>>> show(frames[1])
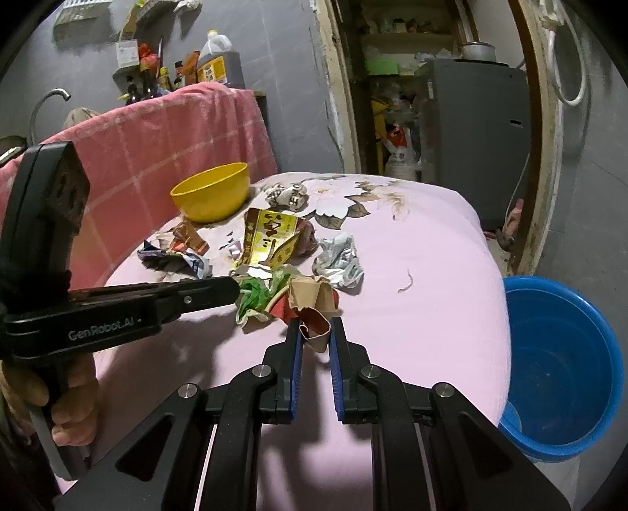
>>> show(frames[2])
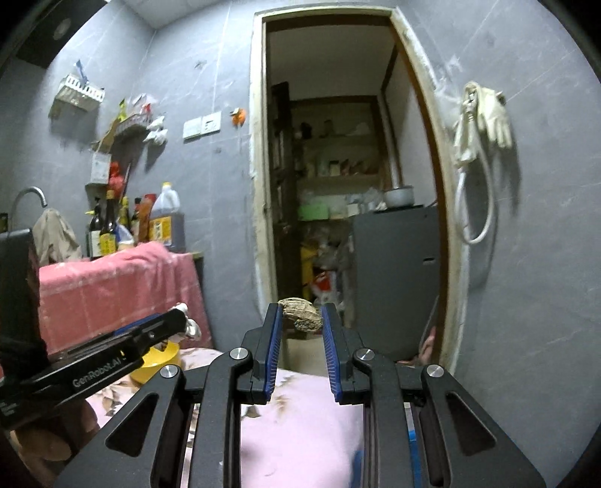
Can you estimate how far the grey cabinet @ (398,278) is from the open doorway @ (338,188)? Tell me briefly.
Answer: Roughly 118.0 cm.
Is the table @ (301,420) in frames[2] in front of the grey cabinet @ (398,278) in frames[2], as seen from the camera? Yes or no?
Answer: yes
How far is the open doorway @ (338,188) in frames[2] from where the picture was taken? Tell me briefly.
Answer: 201.1 cm, roughly.
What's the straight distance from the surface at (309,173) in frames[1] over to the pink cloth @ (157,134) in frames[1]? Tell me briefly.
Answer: Close to 29.0 cm.
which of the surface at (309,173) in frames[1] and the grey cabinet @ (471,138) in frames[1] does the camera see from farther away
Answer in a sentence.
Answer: The grey cabinet @ (471,138) in frames[1] lies farther out.
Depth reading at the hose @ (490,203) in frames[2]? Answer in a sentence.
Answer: I'd say 54.9 cm.
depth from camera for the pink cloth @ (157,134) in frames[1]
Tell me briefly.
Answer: About 31.8 cm from the camera.
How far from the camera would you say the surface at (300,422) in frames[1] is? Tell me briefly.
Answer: Roughly 10.3 cm from the viewpoint.
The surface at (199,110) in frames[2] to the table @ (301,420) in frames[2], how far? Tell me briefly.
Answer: Roughly 104.4 cm.
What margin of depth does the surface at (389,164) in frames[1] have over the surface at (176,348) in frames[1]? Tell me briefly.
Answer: 129.3 cm more distance.
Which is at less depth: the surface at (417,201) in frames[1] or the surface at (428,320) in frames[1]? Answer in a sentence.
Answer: The closer one is the surface at (428,320) in frames[1].
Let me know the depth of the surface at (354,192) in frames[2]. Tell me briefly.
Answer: About 200.1 cm.
